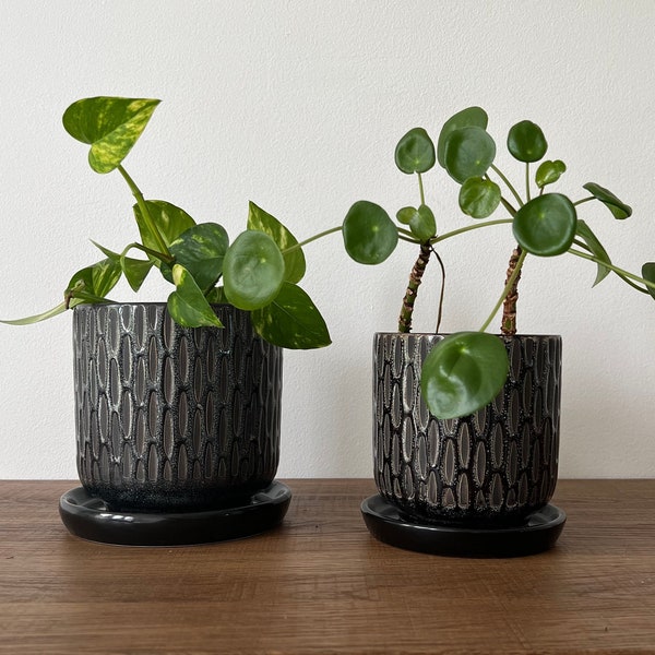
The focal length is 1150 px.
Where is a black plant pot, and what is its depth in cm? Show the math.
Pixel: (174, 419)
Edge pixels: (117, 306), (233, 535)
Size in pixels = sqrt((233 - 117)^2 + (535 - 306)^2) = 257 px
Real size ≈ 17.0 cm
Depth = focal length * real size / size in pixels = 1150 * 17.0 / 257 = 76.1 cm
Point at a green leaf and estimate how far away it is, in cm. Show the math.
Pixel: (108, 127)
Edge pixels: (73, 138), (158, 103)
Size in pixels = sqrt((158 - 73)^2 + (138 - 103)^2) = 92 px
Real size ≈ 5.7 cm
Depth = focal length * real size / size in pixels = 1150 * 5.7 / 92 = 71.2 cm
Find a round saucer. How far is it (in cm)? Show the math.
Pixel: (173, 523)
Edge pixels: (63, 523), (284, 514)
Size in pixels = sqrt((284 - 63)^2 + (523 - 514)^2) = 221 px
Real size ≈ 14.7 cm
Depth = focal length * real size / size in pixels = 1150 * 14.7 / 221 = 76.5 cm
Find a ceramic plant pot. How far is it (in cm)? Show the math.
Pixel: (467, 447)
Edge pixels: (373, 431), (557, 447)
Size in pixels = sqrt((557 - 373)^2 + (447 - 431)^2) = 185 px
Real size ≈ 11.8 cm
Depth = focal length * real size / size in pixels = 1150 * 11.8 / 185 = 73.4 cm
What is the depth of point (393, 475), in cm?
75.4
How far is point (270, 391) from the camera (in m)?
0.794
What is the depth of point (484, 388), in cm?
64.5
